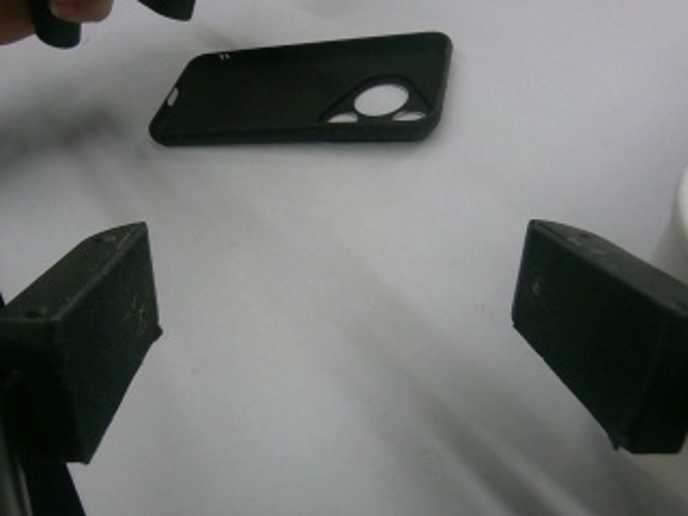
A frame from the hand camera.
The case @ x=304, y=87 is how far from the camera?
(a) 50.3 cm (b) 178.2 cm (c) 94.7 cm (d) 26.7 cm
d
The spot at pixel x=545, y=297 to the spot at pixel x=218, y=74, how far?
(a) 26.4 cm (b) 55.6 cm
a
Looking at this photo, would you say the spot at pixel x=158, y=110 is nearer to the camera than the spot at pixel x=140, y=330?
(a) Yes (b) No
b
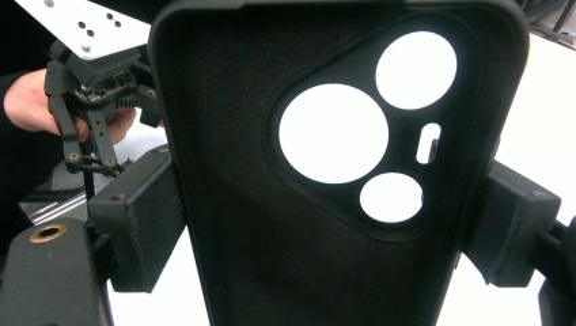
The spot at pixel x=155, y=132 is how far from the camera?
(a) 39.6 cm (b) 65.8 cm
a
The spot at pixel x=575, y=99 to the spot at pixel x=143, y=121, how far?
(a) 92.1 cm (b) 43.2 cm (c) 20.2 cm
b
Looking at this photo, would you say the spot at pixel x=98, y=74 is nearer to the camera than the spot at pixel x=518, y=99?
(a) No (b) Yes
b
